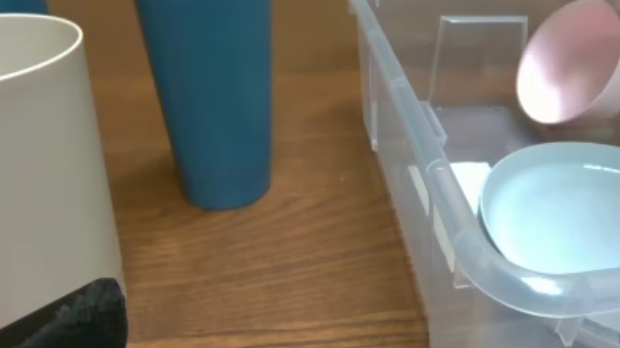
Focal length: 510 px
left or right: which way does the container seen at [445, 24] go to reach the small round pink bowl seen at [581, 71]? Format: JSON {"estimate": "right"}
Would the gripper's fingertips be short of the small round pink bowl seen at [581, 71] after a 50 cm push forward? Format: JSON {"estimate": false}
